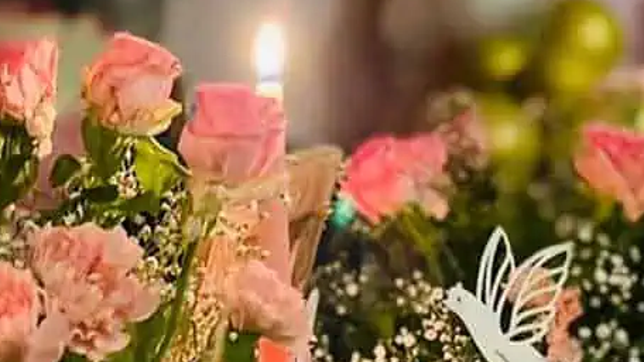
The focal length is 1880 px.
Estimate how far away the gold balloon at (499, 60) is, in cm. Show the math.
Edge pixels: (475, 60), (530, 60)
True size ≈ 7.7 cm
Apparent size = 530 − 475 = 55 px
Distance = focal length × true size ÷ apparent size = 1880 × 7.7 ÷ 55 = 263.2 cm
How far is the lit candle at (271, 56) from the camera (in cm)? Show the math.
Edge pixels: (269, 21), (269, 97)
True size ≈ 4.1 cm
Apparent size = 97 − 21 = 76 px
Distance = focal length × true size ÷ apparent size = 1880 × 4.1 ÷ 76 = 101.4 cm
